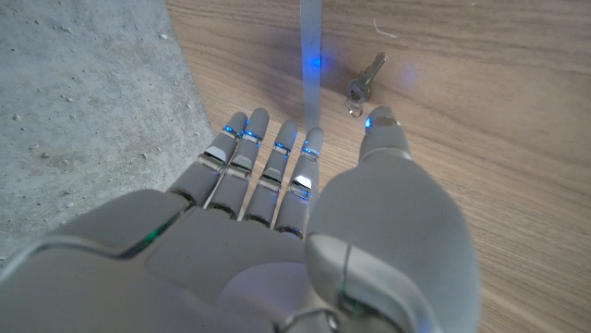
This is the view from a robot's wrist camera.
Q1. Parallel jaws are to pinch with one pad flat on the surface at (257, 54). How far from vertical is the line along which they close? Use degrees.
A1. 0

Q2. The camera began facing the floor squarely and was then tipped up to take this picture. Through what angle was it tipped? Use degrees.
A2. 56

